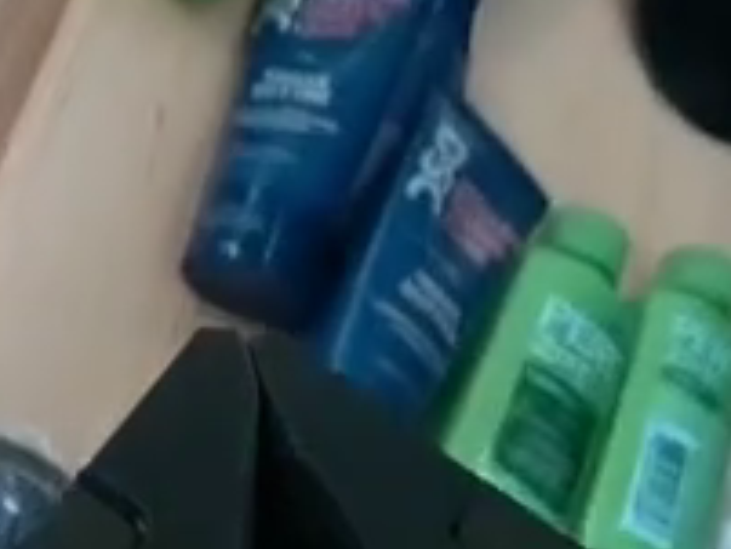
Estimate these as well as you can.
The estimated depth of the spot at (267, 376) from the camera is 0.094 m.
The distance of the spot at (627, 110) from the spot at (60, 169) is about 0.187 m.
Comparing the spot at (627, 110) with the spot at (158, 74), the nearer to the camera is the spot at (158, 74).
